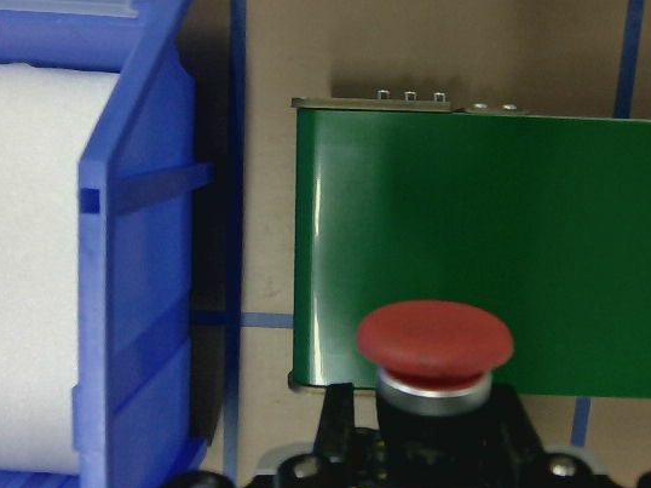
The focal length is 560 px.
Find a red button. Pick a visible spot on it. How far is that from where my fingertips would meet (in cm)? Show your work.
Where the fingertips would meet: pixel (427, 416), depth: about 16.0 cm
Red button: pixel (431, 343), depth: about 13.5 cm
Ahead = object depth - fingertip depth = 13.5 - 16.0 = -2.5 cm
Right of the fingertips: about -0.1 cm
Down from the fingertips: about -2.7 cm
Total distance = sqrt(ahead^2 + right^2 + down^2) = sqrt((-2.5)^2 + (-0.1)^2 + (-2.7)^2) = 3.7 cm
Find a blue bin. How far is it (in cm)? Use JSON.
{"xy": [97, 19], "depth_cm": 28.1}
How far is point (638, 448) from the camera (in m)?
0.39
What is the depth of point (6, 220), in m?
0.33
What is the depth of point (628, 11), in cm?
34.1
